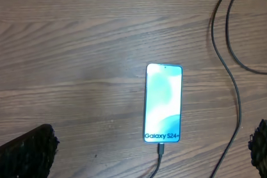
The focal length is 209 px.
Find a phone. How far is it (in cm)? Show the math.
Position in the image: (154, 133)
Endpoints: (161, 142), (165, 65)
Apparent span = sqrt((165 - 161)**2 + (142 - 65)**2) = 77 px
Physical span ~ 15.7 cm
Depth = focal length * physical span / apparent span = 209 * 15.7 / 77 = 42.6 cm
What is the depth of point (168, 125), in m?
0.43
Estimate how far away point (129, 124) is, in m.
0.42
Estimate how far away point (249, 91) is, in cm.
47.9
